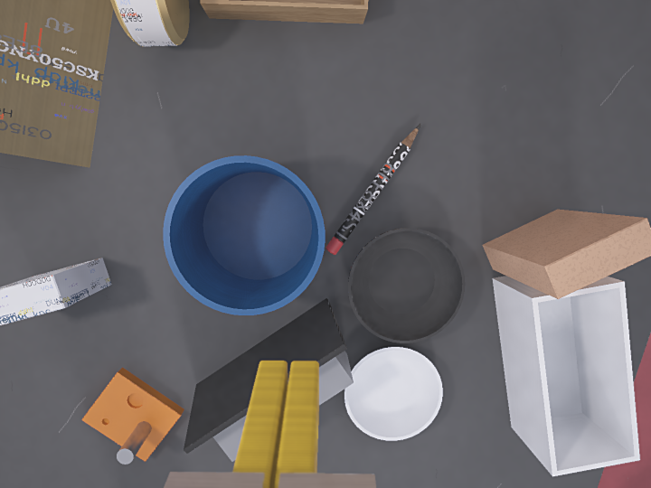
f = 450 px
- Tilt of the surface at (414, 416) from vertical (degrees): 50
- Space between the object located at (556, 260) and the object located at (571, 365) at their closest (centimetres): 0.8
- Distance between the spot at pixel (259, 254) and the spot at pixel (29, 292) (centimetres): 16.8
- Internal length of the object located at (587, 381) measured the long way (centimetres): 13.8
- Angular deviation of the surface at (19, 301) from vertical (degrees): 90
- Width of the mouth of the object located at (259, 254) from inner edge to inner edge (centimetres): 10.0
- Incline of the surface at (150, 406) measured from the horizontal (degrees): 0
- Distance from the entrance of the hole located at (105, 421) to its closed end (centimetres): 0.4
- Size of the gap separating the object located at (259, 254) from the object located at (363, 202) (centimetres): 1.1
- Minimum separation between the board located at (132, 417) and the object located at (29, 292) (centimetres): 7.4
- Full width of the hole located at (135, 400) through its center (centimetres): 1.4
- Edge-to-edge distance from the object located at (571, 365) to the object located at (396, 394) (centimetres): 6.3
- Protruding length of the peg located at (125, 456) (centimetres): 4.2
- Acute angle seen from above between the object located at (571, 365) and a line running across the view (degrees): 80
